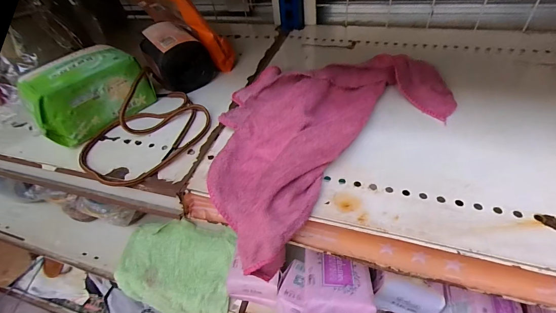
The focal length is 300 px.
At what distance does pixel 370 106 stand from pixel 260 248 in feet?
0.59

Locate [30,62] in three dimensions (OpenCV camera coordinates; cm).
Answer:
(-30.0, -11.4, 36.3)

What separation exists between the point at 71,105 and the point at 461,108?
39.1cm

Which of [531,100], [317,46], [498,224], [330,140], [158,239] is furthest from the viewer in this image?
[158,239]

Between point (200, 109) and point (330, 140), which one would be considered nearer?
point (330, 140)

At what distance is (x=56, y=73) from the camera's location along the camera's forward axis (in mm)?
319

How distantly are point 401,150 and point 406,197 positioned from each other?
0.170 ft

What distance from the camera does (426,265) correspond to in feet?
0.71

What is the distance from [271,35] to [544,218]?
1.304 feet

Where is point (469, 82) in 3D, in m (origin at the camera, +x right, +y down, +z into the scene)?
(0.214, -0.083, 0.335)

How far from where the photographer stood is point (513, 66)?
354 millimetres

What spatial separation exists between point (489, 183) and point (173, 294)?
479mm

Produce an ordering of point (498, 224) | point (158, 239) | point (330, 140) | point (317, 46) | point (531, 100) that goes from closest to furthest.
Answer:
point (498, 224) → point (330, 140) → point (531, 100) → point (317, 46) → point (158, 239)

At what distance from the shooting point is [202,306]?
18.99 inches

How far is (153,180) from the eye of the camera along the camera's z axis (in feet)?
0.91

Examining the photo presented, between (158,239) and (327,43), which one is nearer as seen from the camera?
(327,43)

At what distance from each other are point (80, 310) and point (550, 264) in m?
0.97

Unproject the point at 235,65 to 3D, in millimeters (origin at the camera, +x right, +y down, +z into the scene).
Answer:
(-59, -126, 416)

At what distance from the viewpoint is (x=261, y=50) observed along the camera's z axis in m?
0.44

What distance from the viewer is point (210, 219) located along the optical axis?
0.867 ft

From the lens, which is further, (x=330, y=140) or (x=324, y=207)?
(x=330, y=140)

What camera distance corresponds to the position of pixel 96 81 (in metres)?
0.31

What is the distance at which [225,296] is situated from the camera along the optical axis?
1.560 ft
